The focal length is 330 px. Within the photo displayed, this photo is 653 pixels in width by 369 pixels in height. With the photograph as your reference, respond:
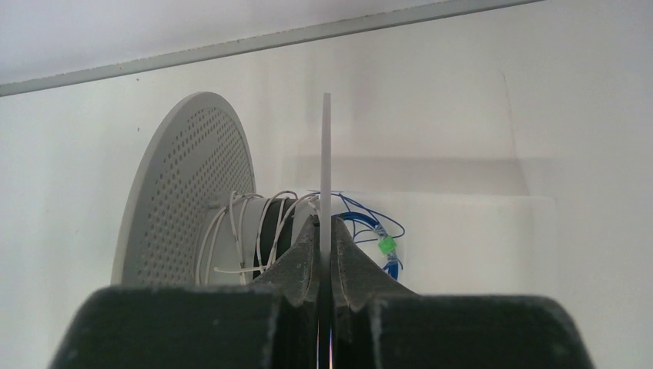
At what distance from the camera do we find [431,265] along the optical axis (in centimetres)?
39.3

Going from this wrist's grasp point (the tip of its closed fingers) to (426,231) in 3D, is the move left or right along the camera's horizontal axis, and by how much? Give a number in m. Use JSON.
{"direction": "right", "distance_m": 0.119}

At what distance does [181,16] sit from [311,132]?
244 millimetres

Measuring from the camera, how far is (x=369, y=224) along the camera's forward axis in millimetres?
412

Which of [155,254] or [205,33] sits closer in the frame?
[155,254]

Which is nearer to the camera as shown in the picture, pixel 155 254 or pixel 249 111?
pixel 155 254

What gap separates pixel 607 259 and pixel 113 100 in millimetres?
715

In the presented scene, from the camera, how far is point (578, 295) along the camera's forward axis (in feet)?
1.167

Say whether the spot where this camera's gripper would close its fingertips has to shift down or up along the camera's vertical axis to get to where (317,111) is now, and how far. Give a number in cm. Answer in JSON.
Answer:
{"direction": "up", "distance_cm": 11.8}

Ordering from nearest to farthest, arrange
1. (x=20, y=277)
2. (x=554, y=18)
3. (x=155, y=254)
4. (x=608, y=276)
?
(x=155, y=254) → (x=608, y=276) → (x=554, y=18) → (x=20, y=277)

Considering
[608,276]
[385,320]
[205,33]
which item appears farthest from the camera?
[205,33]

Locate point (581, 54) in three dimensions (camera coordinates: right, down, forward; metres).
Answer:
(0.301, -0.155, 0.392)

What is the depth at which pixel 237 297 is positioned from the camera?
0.108 feet

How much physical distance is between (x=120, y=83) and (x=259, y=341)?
0.640m

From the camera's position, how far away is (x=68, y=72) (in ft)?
1.881

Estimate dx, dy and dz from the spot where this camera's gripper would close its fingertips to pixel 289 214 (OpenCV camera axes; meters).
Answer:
(-0.018, -0.002, 0.015)

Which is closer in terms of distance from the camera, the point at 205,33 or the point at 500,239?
the point at 500,239

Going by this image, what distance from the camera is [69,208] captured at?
52.6 centimetres

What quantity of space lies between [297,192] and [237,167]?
249mm

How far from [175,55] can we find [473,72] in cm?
44.9

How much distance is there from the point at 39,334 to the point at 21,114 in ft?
1.232

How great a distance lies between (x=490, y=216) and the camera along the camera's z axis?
1.270 ft

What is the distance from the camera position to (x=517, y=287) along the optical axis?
36.9 centimetres

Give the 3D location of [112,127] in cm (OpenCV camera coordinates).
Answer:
(-35.0, -9.3, 53.2)

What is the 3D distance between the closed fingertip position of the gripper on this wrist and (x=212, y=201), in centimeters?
5.9

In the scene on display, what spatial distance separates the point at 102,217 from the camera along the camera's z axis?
510 millimetres

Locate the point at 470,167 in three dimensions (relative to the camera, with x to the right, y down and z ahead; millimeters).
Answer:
(171, -21, 401)
